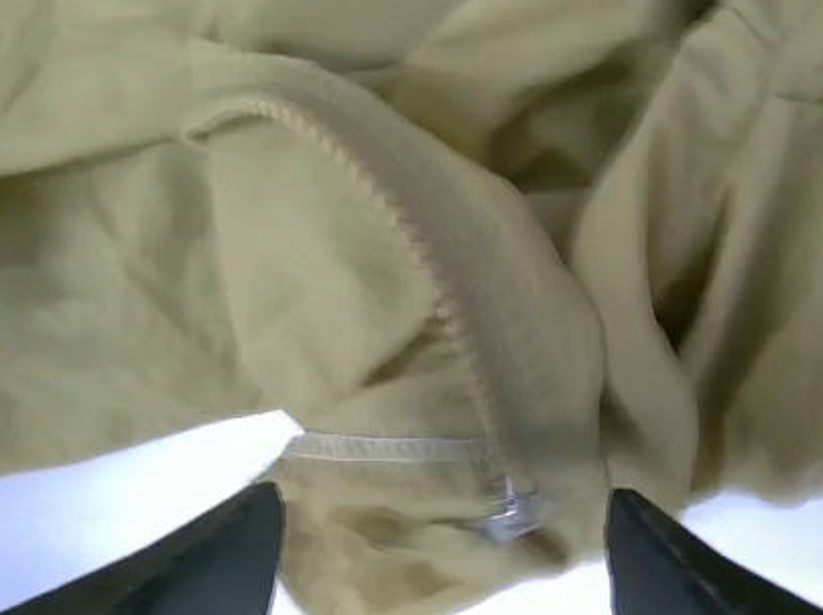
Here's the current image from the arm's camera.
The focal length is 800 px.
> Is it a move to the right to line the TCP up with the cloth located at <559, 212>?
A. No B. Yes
B
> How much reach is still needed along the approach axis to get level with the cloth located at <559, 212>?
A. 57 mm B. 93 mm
A
